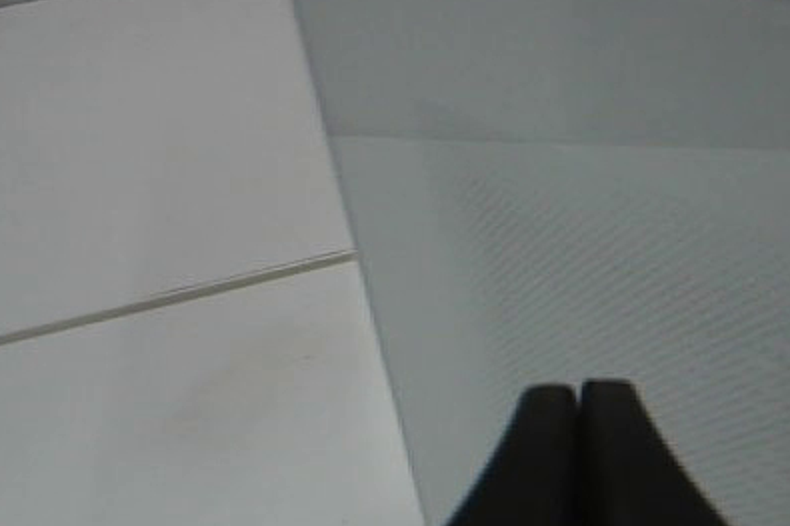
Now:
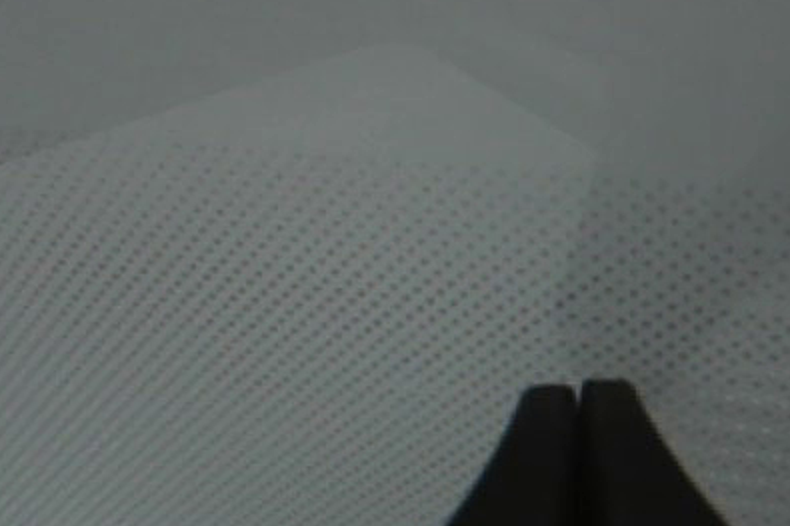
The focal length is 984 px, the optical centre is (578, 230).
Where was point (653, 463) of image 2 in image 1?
on the gripper
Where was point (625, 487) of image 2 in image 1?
on the gripper
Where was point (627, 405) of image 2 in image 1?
on the gripper
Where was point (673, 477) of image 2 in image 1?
on the gripper
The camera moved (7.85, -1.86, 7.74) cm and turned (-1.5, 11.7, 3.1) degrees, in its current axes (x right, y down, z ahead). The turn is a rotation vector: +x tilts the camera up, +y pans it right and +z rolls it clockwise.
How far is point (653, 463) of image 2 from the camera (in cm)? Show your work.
Match in image 1: it moves with the camera, so can't triangulate
Estimated depth ≈ 9.6 cm
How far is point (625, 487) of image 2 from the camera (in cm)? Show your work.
Match in image 1: it moves with the camera, so can't triangulate
Estimated depth ≈ 9.2 cm
